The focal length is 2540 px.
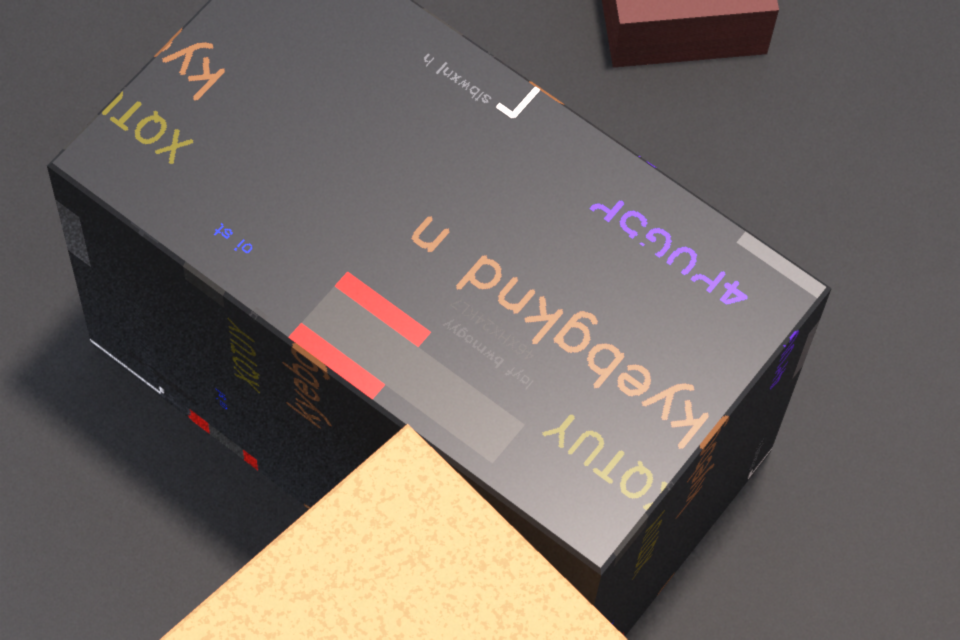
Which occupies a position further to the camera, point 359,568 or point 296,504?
point 296,504

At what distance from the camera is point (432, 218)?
1.511 ft

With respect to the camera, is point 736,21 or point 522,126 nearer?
point 522,126

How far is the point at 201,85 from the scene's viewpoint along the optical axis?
47.1 cm

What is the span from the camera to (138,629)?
51.0 centimetres

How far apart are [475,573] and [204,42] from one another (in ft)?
0.40

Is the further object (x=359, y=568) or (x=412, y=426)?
(x=412, y=426)

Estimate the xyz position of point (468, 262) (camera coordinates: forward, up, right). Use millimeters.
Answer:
(457, 10, -2)

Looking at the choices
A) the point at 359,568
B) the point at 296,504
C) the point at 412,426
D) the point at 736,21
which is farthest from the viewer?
the point at 736,21

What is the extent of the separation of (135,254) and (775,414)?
0.13 m

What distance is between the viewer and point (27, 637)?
20.02 inches

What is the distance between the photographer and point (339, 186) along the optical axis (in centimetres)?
46.3

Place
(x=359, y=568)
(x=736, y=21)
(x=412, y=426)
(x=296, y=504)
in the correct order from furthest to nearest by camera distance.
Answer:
(x=736, y=21), (x=296, y=504), (x=412, y=426), (x=359, y=568)

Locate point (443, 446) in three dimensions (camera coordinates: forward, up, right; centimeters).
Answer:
(44.2, -2.2, -0.6)

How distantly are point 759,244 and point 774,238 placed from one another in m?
0.09

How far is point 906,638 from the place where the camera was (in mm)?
515

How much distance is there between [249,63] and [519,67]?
0.11 m

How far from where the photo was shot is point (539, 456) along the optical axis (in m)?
0.44

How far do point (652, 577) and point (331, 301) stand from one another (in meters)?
0.09

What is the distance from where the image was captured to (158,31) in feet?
1.86

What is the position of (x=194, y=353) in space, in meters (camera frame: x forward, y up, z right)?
(0.491, -0.006, -0.055)

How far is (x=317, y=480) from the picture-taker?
50.2 centimetres

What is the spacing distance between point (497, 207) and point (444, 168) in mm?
12
